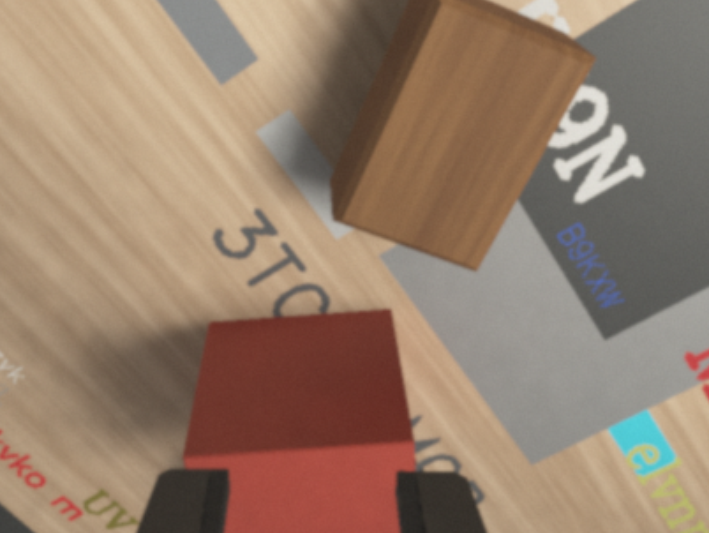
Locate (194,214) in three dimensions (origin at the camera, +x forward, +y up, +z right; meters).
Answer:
(0.179, 0.012, -0.036)

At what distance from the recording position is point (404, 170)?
152mm

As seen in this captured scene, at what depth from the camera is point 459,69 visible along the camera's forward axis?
0.470 feet

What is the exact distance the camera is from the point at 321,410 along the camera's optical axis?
161 millimetres

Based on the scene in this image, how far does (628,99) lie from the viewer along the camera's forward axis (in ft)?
0.564

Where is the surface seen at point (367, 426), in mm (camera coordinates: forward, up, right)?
(157, -31, 2)

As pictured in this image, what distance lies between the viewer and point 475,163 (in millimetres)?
152

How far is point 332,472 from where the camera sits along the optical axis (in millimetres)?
154

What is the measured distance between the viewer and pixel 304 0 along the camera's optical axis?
15.8 cm

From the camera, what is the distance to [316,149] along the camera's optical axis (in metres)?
0.173

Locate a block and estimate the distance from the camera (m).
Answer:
(304,442), 0.153 m

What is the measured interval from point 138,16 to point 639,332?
0.136 m
